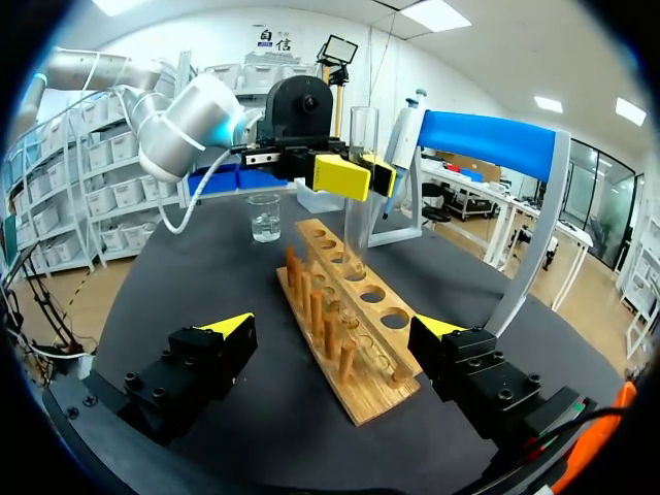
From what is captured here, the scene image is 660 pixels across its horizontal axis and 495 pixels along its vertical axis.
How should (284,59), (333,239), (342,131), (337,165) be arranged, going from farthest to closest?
1. (342,131)
2. (284,59)
3. (333,239)
4. (337,165)

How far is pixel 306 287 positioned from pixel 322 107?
0.19 m

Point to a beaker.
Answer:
(265, 219)

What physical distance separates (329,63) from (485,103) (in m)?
3.97

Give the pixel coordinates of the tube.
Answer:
(361, 206)

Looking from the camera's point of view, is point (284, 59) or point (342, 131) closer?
point (284, 59)

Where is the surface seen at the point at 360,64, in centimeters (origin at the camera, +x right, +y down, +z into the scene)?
(31.4, -214.5, 199.6)

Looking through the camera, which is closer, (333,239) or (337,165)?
(337,165)

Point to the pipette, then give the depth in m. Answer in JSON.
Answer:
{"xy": [404, 135], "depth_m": 0.296}

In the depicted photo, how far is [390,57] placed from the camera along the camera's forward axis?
6.776 ft

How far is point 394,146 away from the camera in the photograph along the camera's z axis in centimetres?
34.9

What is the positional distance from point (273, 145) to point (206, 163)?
222.9cm

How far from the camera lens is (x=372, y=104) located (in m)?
2.32

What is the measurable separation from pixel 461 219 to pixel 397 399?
3.45 metres

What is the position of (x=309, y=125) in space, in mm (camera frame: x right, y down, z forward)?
(-26, -122, 207)

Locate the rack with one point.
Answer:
[345,310]

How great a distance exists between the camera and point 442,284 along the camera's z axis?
12.65 inches

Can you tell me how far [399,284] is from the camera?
323 millimetres

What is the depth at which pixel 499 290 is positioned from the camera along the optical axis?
0.30 metres

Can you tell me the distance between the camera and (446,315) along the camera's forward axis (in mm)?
260

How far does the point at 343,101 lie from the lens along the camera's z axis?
2.17m
